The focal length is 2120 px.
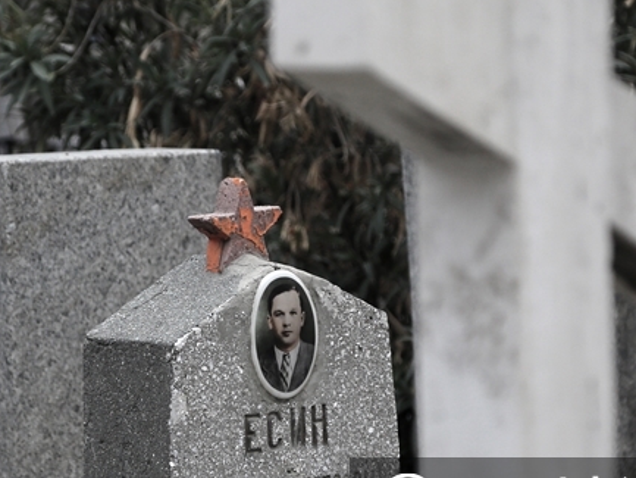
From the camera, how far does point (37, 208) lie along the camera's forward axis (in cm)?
666

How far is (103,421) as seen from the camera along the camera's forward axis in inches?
209

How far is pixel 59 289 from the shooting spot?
264 inches

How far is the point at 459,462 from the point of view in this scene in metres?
2.58

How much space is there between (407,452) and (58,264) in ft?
9.46

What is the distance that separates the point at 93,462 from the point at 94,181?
5.34 feet

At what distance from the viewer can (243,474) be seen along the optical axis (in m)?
5.32

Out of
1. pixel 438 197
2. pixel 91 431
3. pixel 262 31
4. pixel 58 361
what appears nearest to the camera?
pixel 438 197

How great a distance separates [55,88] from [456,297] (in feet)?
24.7

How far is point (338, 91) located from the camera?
2.43m

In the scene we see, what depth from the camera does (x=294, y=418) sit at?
546cm

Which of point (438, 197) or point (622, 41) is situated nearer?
point (438, 197)

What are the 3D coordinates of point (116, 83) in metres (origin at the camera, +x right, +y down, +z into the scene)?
(-0.93, -0.72, 9.82)

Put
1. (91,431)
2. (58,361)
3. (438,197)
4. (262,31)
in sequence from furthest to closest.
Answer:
(262,31) → (58,361) → (91,431) → (438,197)

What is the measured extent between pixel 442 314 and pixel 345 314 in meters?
3.10

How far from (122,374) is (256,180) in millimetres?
4418

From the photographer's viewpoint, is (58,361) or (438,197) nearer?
(438,197)

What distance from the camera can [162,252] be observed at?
693cm

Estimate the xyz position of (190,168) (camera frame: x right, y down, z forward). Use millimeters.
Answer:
(-419, -231, 6943)

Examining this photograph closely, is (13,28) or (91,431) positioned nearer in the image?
(91,431)

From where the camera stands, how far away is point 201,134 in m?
9.67

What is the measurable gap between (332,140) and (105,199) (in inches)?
119

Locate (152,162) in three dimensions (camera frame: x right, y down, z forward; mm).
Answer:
(-538, -248, 6873)
